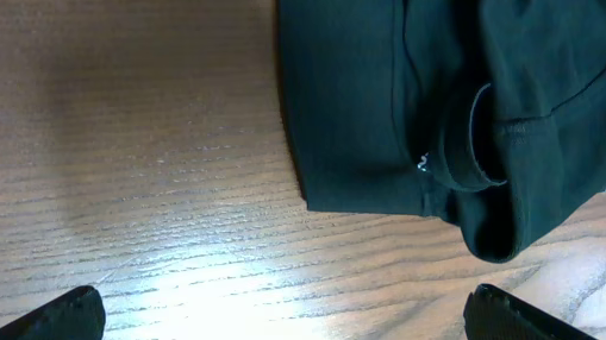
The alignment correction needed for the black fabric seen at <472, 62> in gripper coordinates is 10 cm right and 3 cm up.
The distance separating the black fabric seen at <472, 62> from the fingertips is 17 cm.
